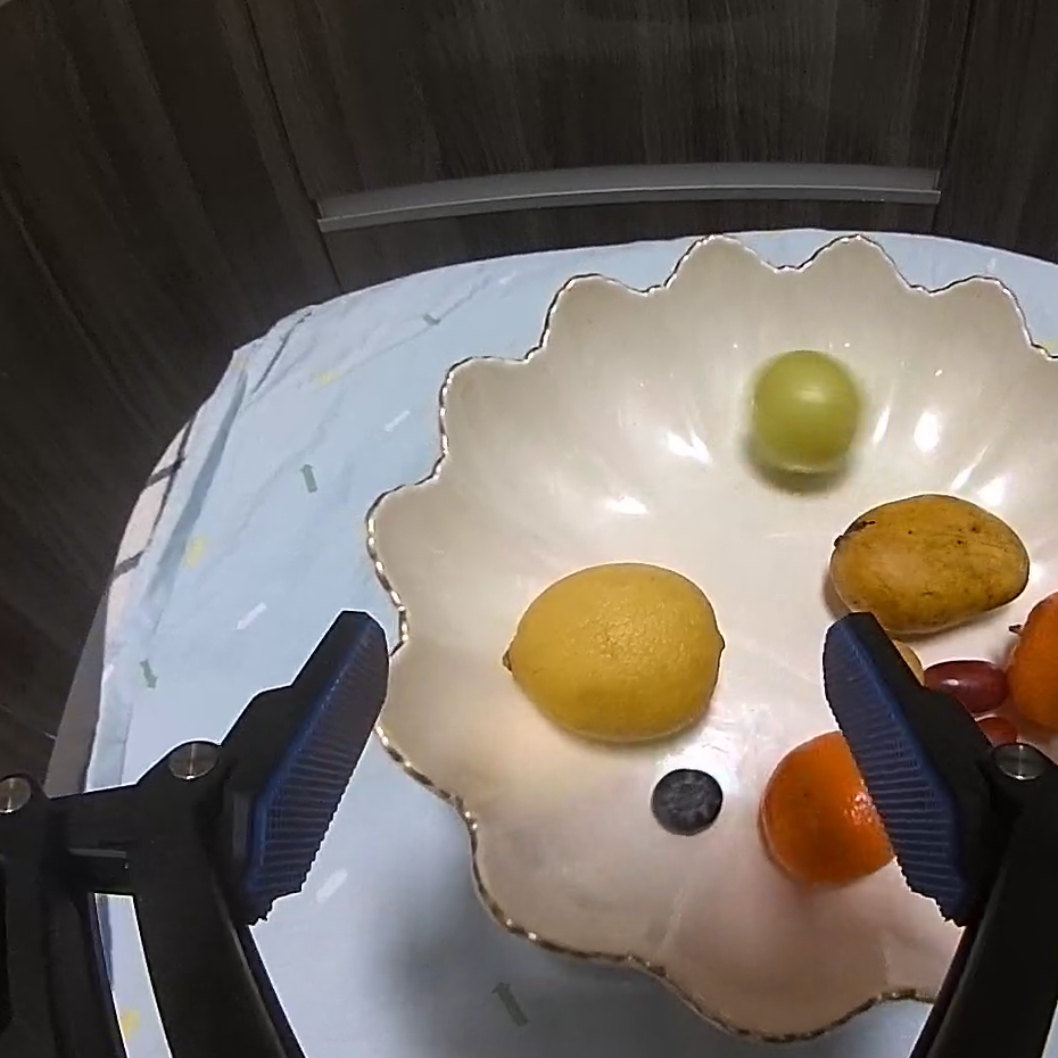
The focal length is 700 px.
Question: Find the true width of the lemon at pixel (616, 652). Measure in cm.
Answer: 5.9

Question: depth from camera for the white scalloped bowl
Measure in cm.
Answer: 27.3

